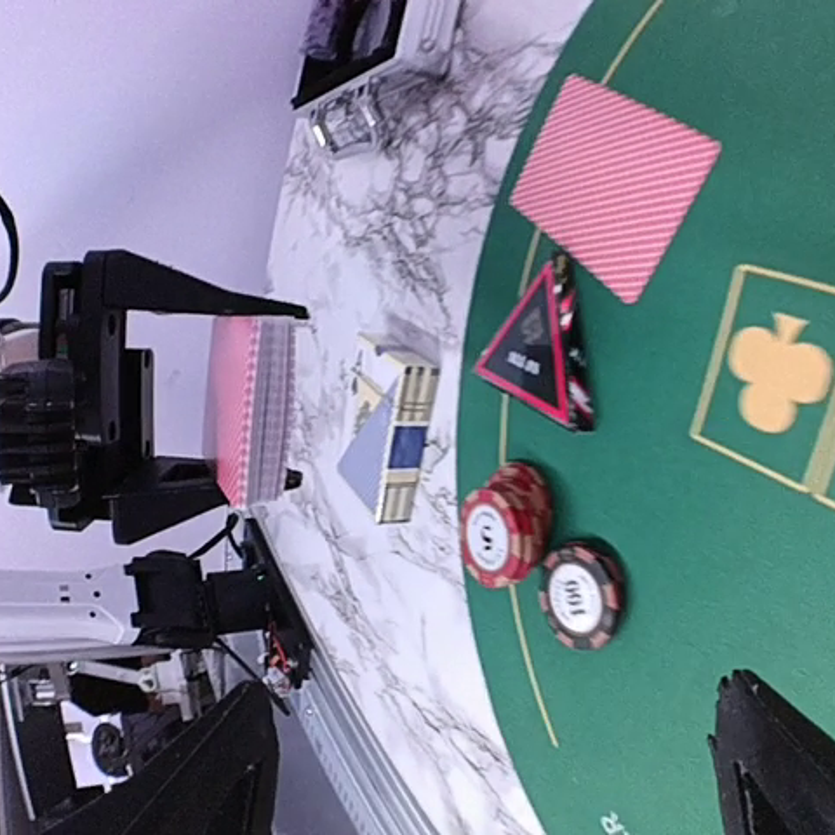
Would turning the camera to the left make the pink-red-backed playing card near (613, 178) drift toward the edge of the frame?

yes

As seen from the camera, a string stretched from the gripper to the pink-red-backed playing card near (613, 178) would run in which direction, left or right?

right

